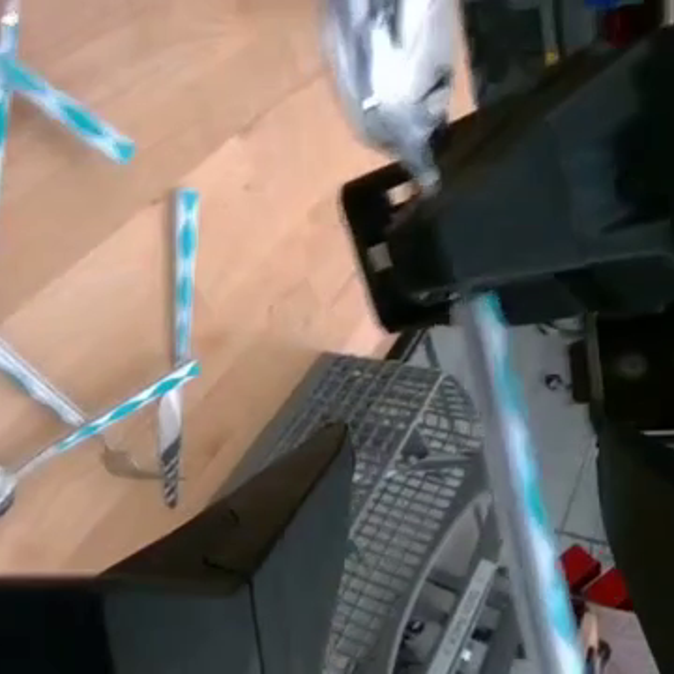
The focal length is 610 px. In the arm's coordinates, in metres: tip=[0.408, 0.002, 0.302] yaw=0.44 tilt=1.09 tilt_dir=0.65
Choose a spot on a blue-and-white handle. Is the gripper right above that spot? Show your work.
Blue-and-white handle: pixel (527, 543)
Spot straight below the gripper: left of the picture
Gap right in the picture ~ 0.012 m
Gap up in the picture ~ -0.022 m
Picture right, in the arm's axes = (cos(yaw), sin(yaw)) = (cos(0.44), sin(0.44)) = (0.905, 0.426)
Picture up, in the arm's axes = (-sin(yaw), cos(yaw)) = (-0.426, 0.905)
Move = gap right * picture right + gap up * picture up = 0.012 * (0.905, 0.426) + (-0.022) * (-0.426, 0.905) = (0.020, -0.015) m
Goal = tip + move = (0.408, 0.002) + (0.020, -0.015) = (0.428, -0.013) m
Length of the move = sqrt(0.020**2 + (-0.015)**2) = 0.025 m
Lined up (within 0.02 m)? 0.025 >= 0.02, so no
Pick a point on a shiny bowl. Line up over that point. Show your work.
Shiny bowl: pixel (395, 75)
Spot straight below the gripper: left of the picture
Gap right in the picture ~ 0.006 m
Gap up in the picture ~ 0.066 m
Picture right, in the arm's axes = (cos(yaw), sin(yaw)) = (cos(0.44), sin(0.44)) = (0.905, 0.426)
Picture up, in the arm's axes = (-sin(yaw), cos(yaw)) = (-0.426, 0.905)
Move = gap right * picture right + gap up * picture up = 0.006 * (0.905, 0.426) + 0.066 * (-0.426, 0.905) = (-0.023, 0.062) m
Goal = tip + move = (0.408, 0.002) + (-0.023, 0.062) = (0.385, 0.064) m
Length of the move = sqrt((-0.023)**2 + 0.062**2) = 0.066 m
Lined up already (within 0.02 m)? 0.066 >= 0.02, so no
